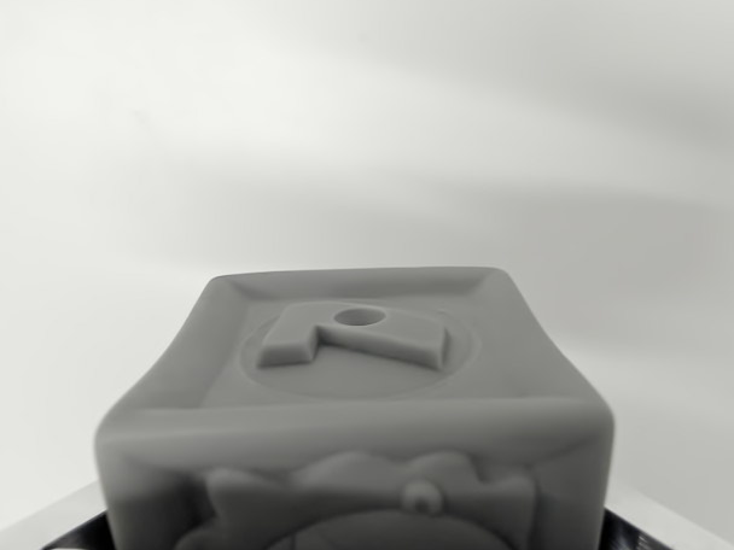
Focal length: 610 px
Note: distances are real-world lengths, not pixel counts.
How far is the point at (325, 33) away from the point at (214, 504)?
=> 174 millimeters
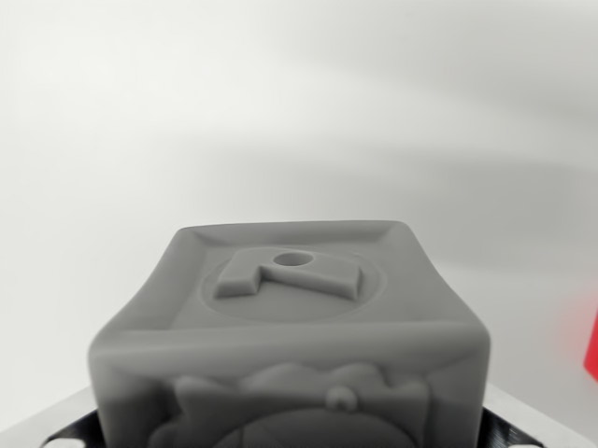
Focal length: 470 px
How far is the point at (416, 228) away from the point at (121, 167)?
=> 162 millimeters
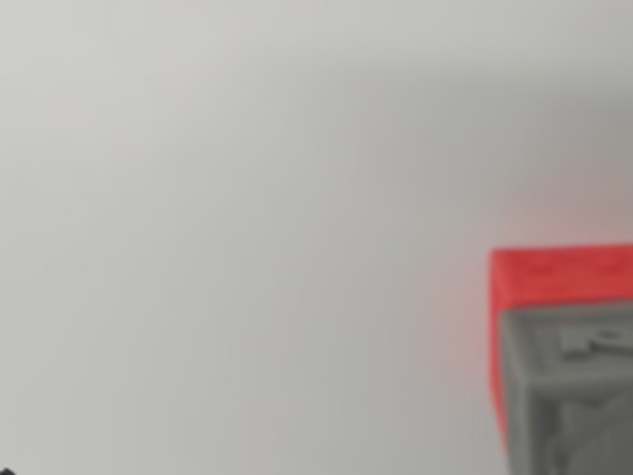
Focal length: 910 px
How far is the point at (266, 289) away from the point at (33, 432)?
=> 103 millimeters
